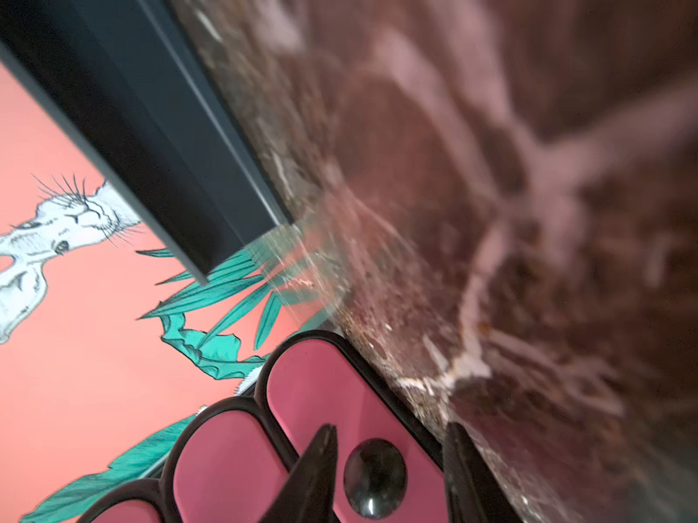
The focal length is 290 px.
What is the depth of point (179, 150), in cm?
9.1
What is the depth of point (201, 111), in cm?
9.1
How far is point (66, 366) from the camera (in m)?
0.424
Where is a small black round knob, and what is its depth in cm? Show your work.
Pixel: (374, 467)
Opposite edges: (343, 478), (406, 478)
Size in the image = 406 - 343 = 63 px
Physical size ≈ 2.9 cm
Depth = focal length × physical size / size in the image = 290 × 2.9 / 63 = 13.3 cm
